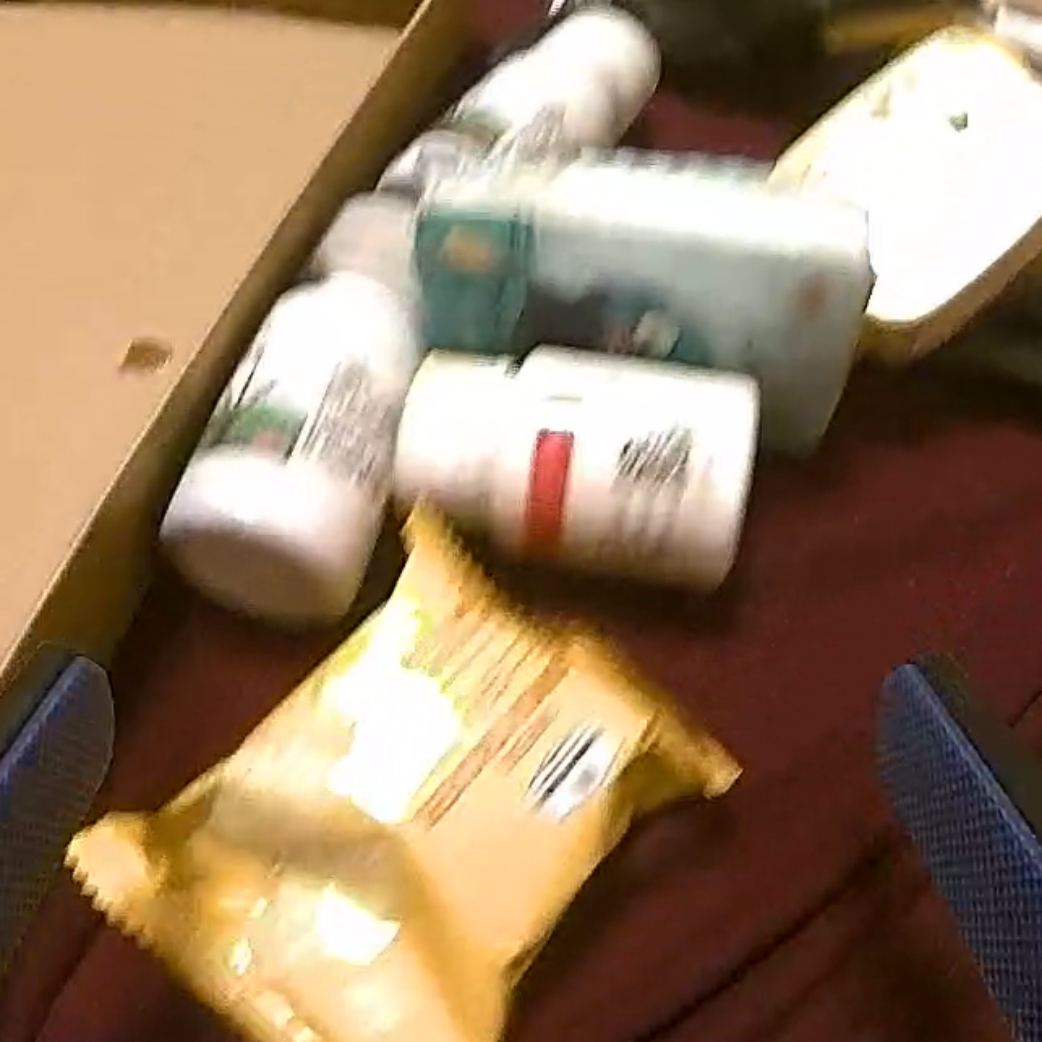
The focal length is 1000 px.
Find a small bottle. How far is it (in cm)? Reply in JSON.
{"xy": [274, 516], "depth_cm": 14.9}
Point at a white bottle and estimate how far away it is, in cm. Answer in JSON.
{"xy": [571, 457], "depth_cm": 15.4}
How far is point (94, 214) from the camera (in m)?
0.237
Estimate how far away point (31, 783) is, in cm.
8.7
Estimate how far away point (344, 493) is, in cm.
15.5
